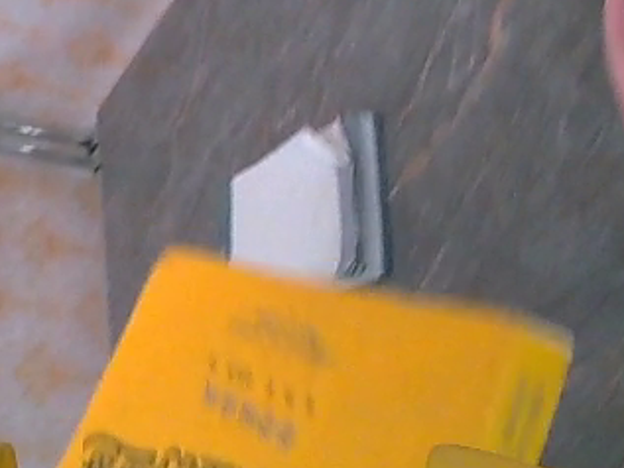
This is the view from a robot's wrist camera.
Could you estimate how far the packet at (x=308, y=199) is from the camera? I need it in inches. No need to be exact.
approximately 18 inches

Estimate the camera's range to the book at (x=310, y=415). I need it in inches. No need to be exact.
approximately 8 inches

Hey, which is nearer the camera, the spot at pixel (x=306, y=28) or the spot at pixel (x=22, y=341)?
the spot at pixel (x=306, y=28)

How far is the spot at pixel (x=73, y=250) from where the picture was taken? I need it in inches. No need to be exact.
approximately 32 inches

